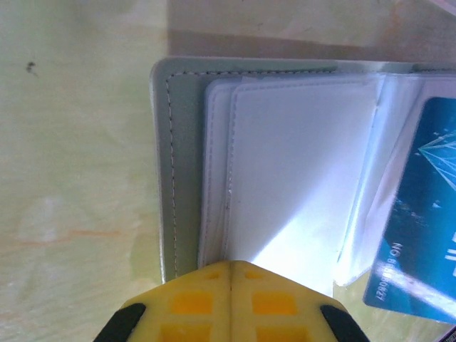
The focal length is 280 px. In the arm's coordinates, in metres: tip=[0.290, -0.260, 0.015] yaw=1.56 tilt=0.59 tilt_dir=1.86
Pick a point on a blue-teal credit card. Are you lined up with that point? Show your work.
Blue-teal credit card: pixel (412, 281)
Where the gripper would land: (225, 252)
Gap right in the image ~ 0.061 m
Gap up in the image ~ -0.015 m
Image right, in the arm's axes = (cos(yaw), sin(yaw)) = (cos(1.56), sin(1.56)) = (0.011, 1.000)
Image up, in the arm's axes = (-sin(yaw), cos(yaw)) = (-1.000, 0.011)
Move = gap right * image right + gap up * image up = 0.061 * (0.011, 1.000) + (-0.015) * (-1.000, 0.011) = (0.016, 0.061) m
Target = tip + move = (0.290, -0.260) + (0.016, 0.061) = (0.306, -0.199) m
Length of the move = sqrt(0.016**2 + 0.061**2) = 0.063 m
Lined up (within 0.02 m)? 0.063 >= 0.02, so no
